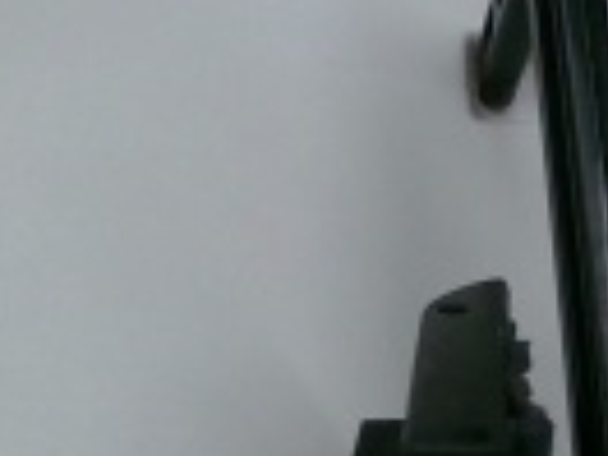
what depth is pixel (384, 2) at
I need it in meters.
roughly 0.169 m
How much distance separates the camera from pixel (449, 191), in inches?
roughly 6.2 in
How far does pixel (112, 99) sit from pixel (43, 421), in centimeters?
roughly 5.0 cm
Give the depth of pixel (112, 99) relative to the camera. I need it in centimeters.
roughly 16.2 cm
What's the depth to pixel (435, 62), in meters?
roughly 0.165 m
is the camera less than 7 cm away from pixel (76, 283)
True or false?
false
